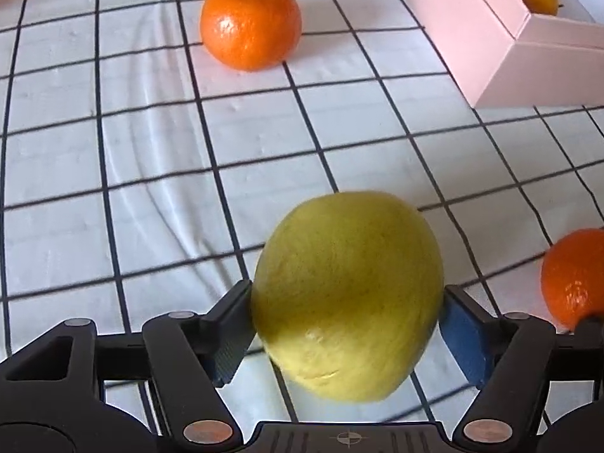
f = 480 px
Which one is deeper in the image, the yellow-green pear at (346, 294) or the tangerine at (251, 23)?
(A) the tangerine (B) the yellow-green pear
A

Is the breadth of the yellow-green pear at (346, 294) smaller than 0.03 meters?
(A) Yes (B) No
B

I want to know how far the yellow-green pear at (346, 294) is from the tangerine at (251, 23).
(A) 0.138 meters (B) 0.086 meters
A

